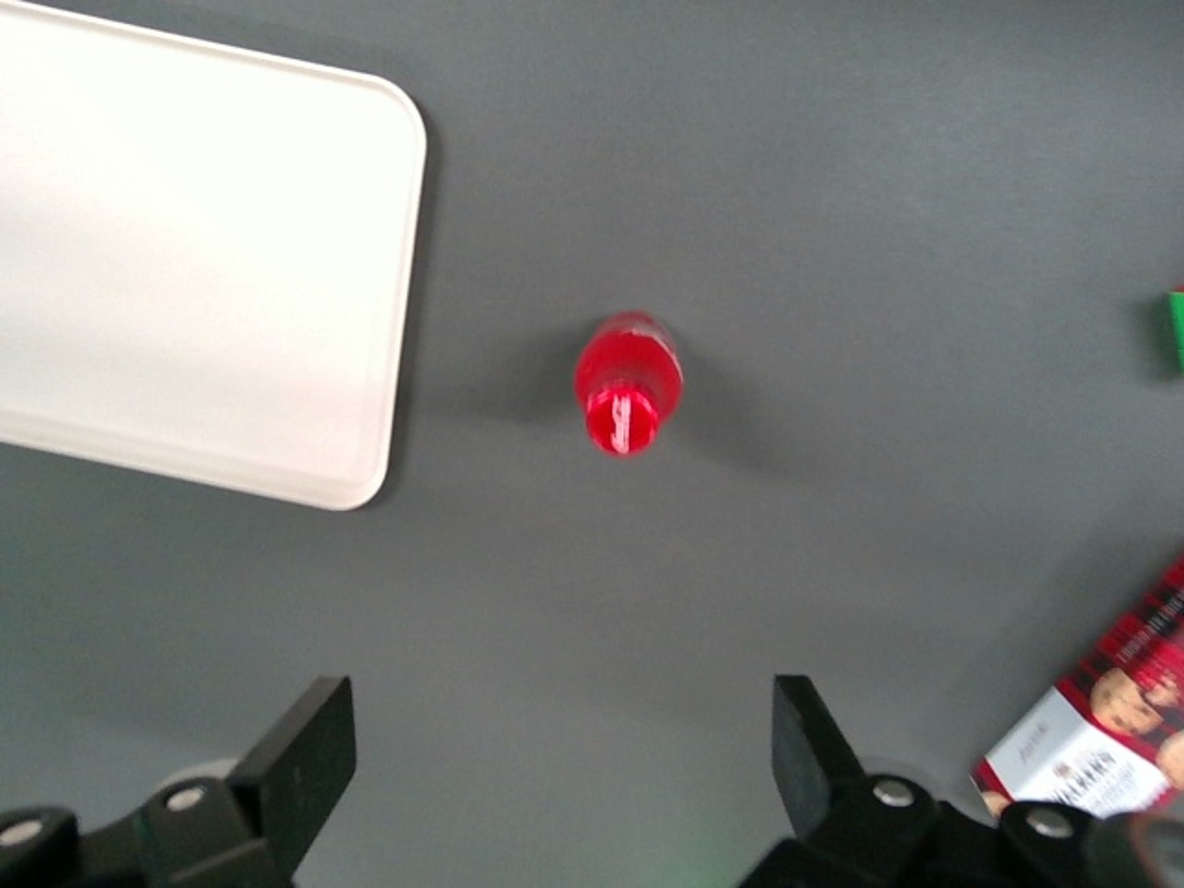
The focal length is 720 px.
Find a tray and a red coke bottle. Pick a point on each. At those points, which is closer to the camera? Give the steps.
Tray: pixel (211, 202), depth ~ 43.4 cm
Red coke bottle: pixel (626, 370), depth ~ 30.3 cm
Comparison: 30.3 < 43.4
Closer: red coke bottle
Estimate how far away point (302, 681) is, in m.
0.524
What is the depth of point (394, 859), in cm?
56.4
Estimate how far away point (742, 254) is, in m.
0.434
